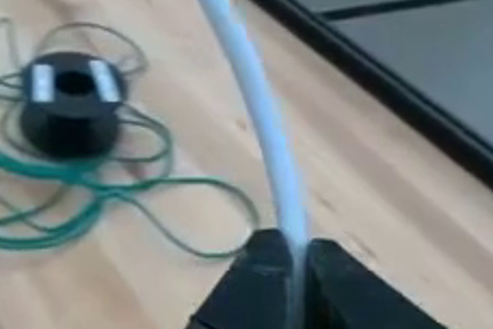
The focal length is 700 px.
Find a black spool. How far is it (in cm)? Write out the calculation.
Pixel: (72, 83)
Endpoints: (25, 103), (118, 108)
Apparent size = sqrt((118 - 25)^2 + (108 - 103)^2) = 93 px
Physical size ≈ 5.5 cm
Depth = focal length * physical size / apparent size = 700 * 5.5 / 93 = 41.4 cm
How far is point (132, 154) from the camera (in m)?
0.458
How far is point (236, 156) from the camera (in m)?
0.476
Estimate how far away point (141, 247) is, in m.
0.395
